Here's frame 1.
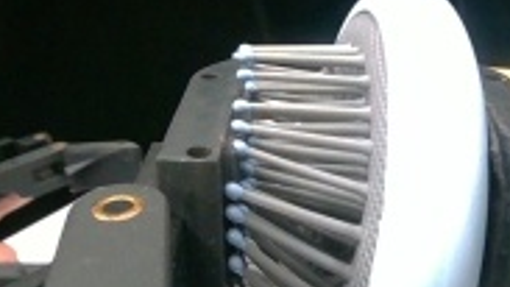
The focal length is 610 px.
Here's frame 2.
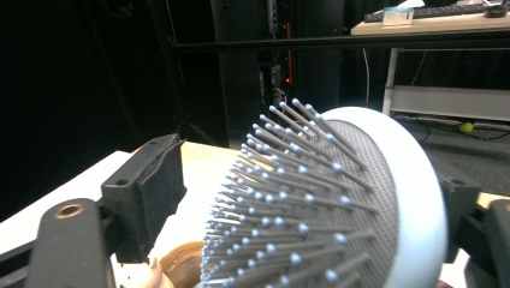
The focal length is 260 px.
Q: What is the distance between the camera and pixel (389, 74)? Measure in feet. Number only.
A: 4.5
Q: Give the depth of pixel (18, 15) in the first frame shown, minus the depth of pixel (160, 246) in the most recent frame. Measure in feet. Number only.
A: 2.9
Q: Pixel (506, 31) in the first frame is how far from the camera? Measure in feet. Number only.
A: 5.0
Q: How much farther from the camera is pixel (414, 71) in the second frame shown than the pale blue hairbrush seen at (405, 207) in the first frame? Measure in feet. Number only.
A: 4.4
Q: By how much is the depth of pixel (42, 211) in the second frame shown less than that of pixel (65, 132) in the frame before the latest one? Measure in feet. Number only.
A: 2.9
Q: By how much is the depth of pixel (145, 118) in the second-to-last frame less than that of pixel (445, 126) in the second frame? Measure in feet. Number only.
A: 1.0
